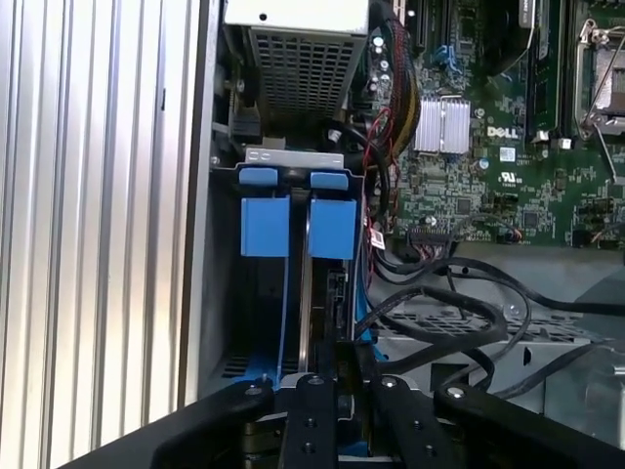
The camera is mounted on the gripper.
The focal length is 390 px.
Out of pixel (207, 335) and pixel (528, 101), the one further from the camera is pixel (528, 101).
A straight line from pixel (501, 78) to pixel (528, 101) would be 29 mm long.
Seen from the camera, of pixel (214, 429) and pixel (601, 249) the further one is pixel (601, 249).
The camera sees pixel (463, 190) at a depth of 318 mm.
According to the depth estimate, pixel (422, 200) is 315 mm from the camera.
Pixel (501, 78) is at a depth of 320 mm.
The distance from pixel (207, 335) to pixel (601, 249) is 329 mm.
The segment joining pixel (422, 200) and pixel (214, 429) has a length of 266 mm.
